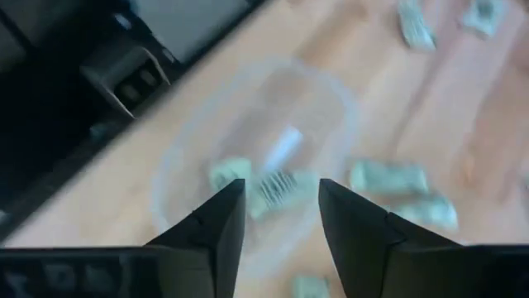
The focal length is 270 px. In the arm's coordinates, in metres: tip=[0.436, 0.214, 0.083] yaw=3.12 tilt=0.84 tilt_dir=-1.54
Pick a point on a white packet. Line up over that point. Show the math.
White packet: at (283, 189)
Spot straight below the gripper: (284, 233)
Error right in the image ≈ 0.000 m
Error up in the image ≈ 0.027 m
Image right, in the arm's axes = (cos(yaw), sin(yaw)) = (cos(3.12), sin(3.12)) = (-1.000, 0.022)
Image up, in the arm's axes = (-sin(yaw), cos(yaw)) = (-0.022, -1.000)
Move = error right · image right + error up · image up = 0.000 · (-1.000, 0.022) + 0.027 · (-0.022, -1.000) = (-0.001, -0.027) m
New position = tip + move = (0.436, 0.214) + (-0.001, -0.027) = (0.435, 0.187) m
Length of the move = √((-0.001)² + (-0.027)²) = 0.027 m
Lined up before moving (within 0.02 m)? 0.027 ≥ 0.02, so no
